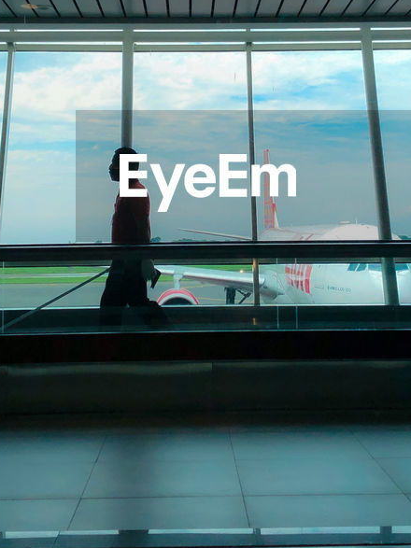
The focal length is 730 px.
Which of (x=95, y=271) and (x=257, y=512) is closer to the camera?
(x=257, y=512)

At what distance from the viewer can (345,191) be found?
7886mm

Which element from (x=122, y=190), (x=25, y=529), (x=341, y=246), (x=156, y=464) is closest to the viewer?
(x=25, y=529)

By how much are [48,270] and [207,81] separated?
394 cm

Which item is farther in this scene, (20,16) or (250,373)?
(20,16)

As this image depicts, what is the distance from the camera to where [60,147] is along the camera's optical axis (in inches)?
306

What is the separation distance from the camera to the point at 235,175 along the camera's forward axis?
313 inches

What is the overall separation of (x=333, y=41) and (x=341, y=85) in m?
0.57

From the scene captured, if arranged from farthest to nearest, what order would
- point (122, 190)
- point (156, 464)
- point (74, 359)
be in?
point (122, 190)
point (156, 464)
point (74, 359)

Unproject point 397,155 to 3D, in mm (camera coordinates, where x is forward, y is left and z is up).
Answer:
(7906, -2107, 1305)

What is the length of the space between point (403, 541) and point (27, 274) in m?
2.73

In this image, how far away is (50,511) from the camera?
329 centimetres

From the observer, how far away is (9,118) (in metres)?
7.74

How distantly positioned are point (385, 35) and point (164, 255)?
4.17 meters

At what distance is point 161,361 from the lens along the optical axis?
260cm

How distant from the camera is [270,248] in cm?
563

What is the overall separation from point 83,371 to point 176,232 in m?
3.35

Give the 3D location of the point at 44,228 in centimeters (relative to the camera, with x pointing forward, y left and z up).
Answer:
(758, 167, 49)

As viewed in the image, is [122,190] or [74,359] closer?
[74,359]

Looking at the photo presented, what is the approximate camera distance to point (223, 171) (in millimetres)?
7950

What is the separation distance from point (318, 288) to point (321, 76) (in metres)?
4.09

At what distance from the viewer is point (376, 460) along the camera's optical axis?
3806 millimetres

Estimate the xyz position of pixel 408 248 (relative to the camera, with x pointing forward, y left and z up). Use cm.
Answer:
(575, -159, 21)
